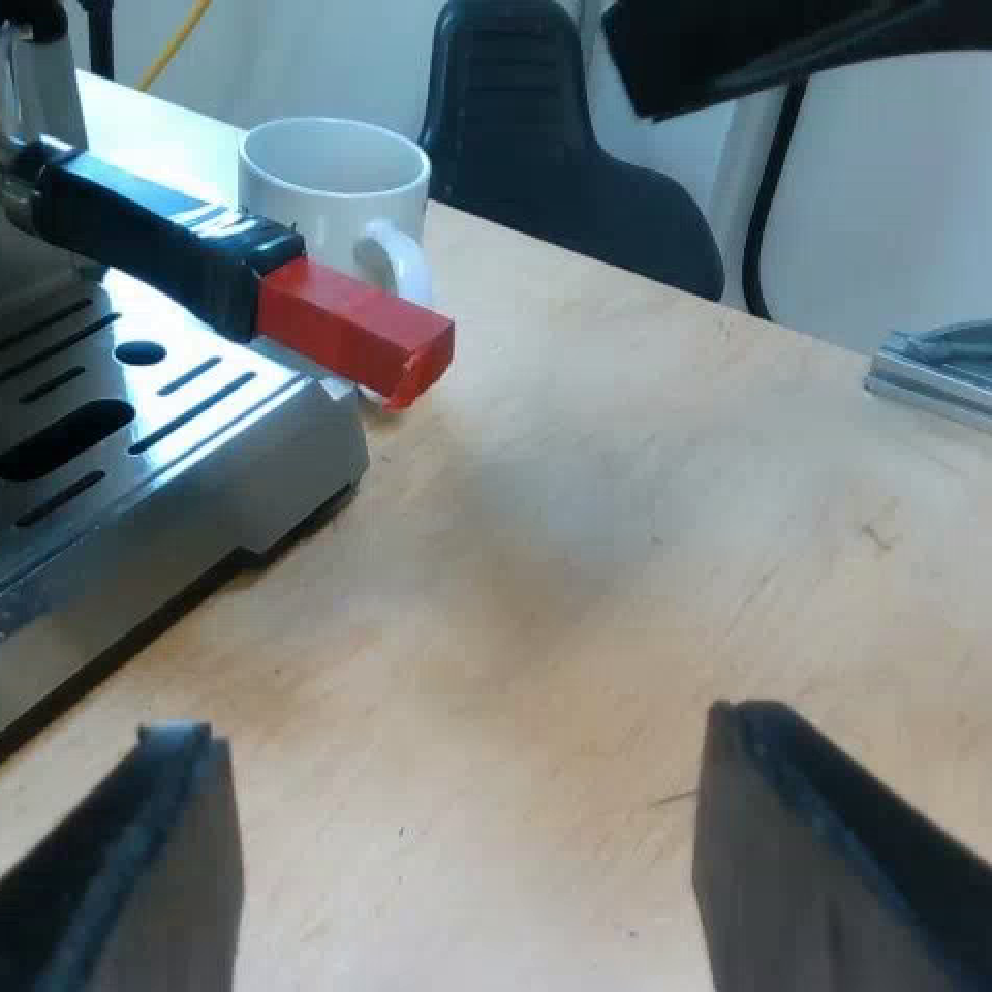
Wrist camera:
Q1. Which way, right or left, is the wrong direction to pan the camera to centre the white mug?
A1. right

Q2. For a grab at the centre of this view, which way would the grab be too far relative to the white mug, right or left?
A2. right

